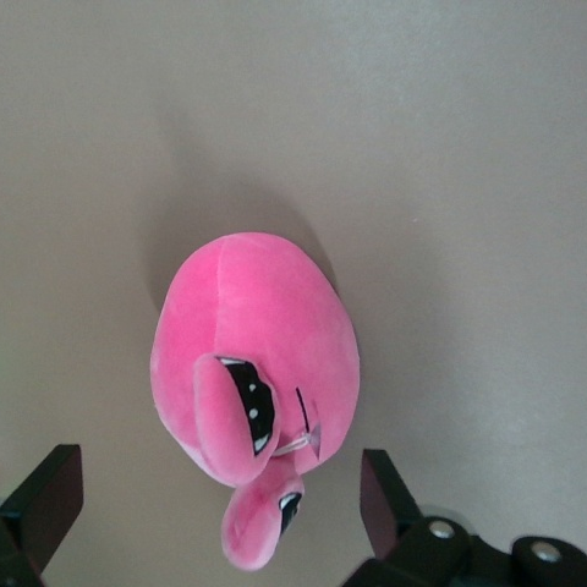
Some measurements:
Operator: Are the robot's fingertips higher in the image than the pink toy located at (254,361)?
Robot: No.
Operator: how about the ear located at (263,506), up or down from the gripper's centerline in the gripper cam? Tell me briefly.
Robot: Needs to go down.
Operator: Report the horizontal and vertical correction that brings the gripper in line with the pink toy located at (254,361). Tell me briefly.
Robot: Move the gripper 1.2 centimetres right and 1.9 centimetres up.
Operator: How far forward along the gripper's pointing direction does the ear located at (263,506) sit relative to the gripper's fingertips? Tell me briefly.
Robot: 7.8 centimetres forward.
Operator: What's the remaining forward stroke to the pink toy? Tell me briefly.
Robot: Approx. 10.1 centimetres.
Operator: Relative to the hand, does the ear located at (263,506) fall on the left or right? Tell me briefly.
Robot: It's right for the ear located at (263,506).
